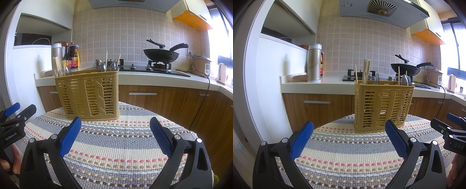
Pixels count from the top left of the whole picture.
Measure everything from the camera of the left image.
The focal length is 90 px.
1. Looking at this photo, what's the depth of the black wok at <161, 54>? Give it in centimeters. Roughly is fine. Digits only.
52
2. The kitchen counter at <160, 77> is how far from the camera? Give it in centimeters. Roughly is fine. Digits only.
38
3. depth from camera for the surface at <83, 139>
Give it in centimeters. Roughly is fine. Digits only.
19
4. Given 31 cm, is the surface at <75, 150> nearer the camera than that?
Yes
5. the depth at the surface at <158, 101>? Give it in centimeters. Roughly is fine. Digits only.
44
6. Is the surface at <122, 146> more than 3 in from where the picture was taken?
Yes
